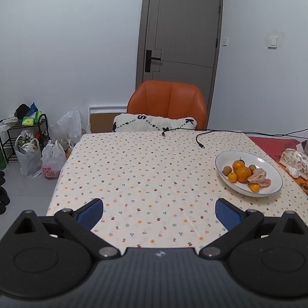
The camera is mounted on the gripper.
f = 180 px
i need the depth for the white cushion at (154, 123) 0.97 m
The red mat at (273, 145) vs the orange chair at (166, 101), which is nearer the lens? The red mat
Estimate how far from the lens the grey door at (180, 40) is. 1.52 m
So how far is the point at (178, 10) from the grey door at (180, 40)? 0.35 m
The point at (178, 10) — depth? 1.35 m
